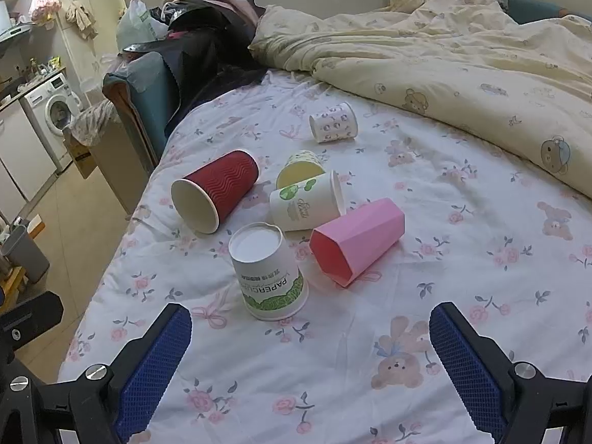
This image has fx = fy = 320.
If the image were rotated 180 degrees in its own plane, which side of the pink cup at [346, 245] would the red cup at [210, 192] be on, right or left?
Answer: right
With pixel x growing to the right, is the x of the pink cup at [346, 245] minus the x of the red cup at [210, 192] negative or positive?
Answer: positive
